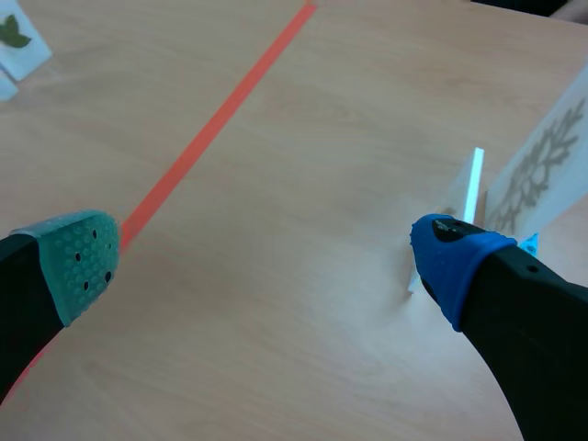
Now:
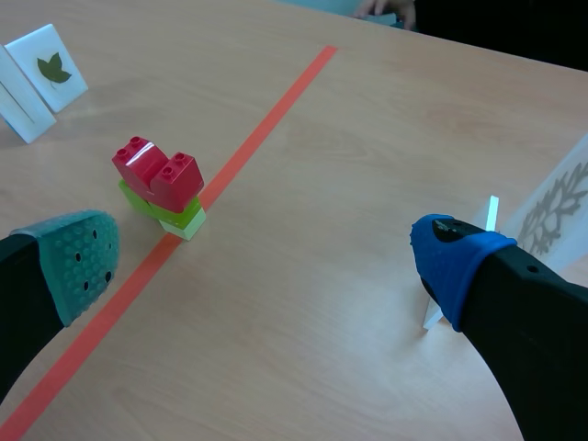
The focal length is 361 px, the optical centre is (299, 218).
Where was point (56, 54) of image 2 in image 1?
[11, 16]
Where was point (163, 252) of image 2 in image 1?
[136, 223]
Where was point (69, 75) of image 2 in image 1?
[28, 39]
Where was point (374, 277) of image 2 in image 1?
[357, 242]
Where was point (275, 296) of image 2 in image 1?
[254, 264]
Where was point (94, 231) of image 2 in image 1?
on the gripper
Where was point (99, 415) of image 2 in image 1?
[74, 391]
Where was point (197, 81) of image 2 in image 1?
[170, 44]
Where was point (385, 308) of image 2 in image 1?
[369, 272]
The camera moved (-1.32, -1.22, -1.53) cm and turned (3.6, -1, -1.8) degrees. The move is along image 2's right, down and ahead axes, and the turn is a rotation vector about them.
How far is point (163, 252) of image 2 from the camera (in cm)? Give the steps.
In image 1: (136, 223)
Lens distortion: small
Without the rotation = (136, 223) rotated by (-3.6, 1, 1.8) degrees = (143, 241)
Shift in x = 143 - 163 = -20 px
Pixels from centre = 143 - 299 = -156 px
Depth = (focal length · move right - pixels from centre · move ahead) / shift = (361 · (-1.32) - (-156) · (-1.53)) / (-20) = (-476.52 - 238.68) / (-20) = -715.2 / (-20) = 35.8 cm
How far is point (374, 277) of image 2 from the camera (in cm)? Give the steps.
In image 1: (357, 242)
Lens distortion: small
Without the rotation = (357, 242) rotated by (-3.6, 1, 1.8) degrees = (363, 267)
Shift in x = 363 - 374 = -11 px
Pixels from centre = 363 - 299 = 64 px
Depth = (focal length · move right - pixels from centre · move ahead) / shift = (361 · (-1.32) - 64 · (-1.53)) / (-11) = (-476.52 - (-97.92)) / (-11) = -378.6 / (-11) = 34.4 cm
